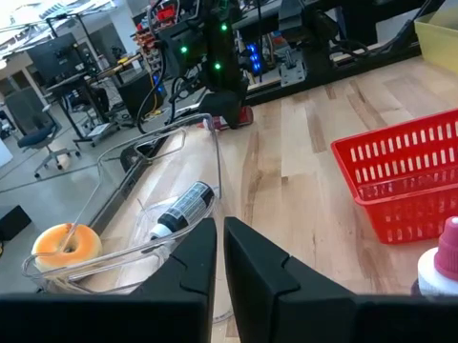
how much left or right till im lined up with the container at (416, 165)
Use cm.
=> To be in line with the container at (416, 165), the fingertips should slide 21.5 cm to the right.
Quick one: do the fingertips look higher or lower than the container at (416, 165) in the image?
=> In the image, the fingertips appear lower than the container at (416, 165).
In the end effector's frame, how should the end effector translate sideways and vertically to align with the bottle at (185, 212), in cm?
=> The sideways and vertical offset from the gripper's axis to the bottle at (185, 212) is 1.8 cm to the left and 10.6 cm down.
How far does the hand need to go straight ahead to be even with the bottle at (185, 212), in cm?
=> Moving straight along its axis, the tool tip reaches the level of the bottle at (185, 212) after 21.8 cm.
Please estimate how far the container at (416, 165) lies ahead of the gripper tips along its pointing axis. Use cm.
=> Looking down the gripper's axis, the fingertips are behind the container at (416, 165) by 19.6 cm.
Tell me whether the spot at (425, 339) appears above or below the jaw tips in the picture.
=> In the picture, the spot at (425, 339) is below the jaw tips.
